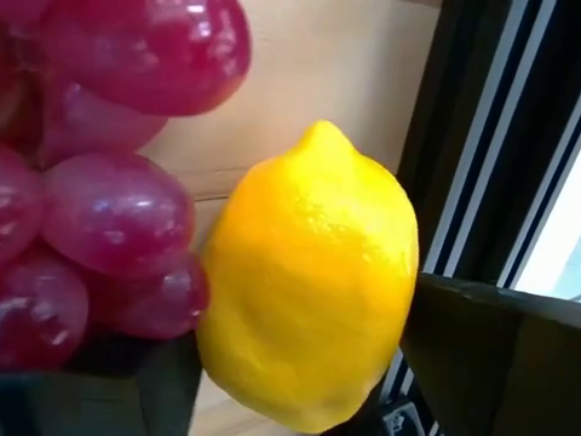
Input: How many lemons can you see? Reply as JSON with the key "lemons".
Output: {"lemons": 1}
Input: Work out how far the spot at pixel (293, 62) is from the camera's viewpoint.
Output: 9.7 cm
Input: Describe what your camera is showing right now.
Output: A bright yellow lemon sits beside a bunch of shiny reddish-purple grapes, with dark gripper parts at the lower edges and a light wood-like surface and dark metal framing behind.
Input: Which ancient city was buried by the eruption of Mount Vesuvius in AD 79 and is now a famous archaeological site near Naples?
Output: The city was Pompeii.
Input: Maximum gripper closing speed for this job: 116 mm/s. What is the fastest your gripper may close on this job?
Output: 116 mm/s
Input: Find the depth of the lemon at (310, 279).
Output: 7.5 cm
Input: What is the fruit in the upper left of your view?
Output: It is a bunch of reddish-purple grapes.
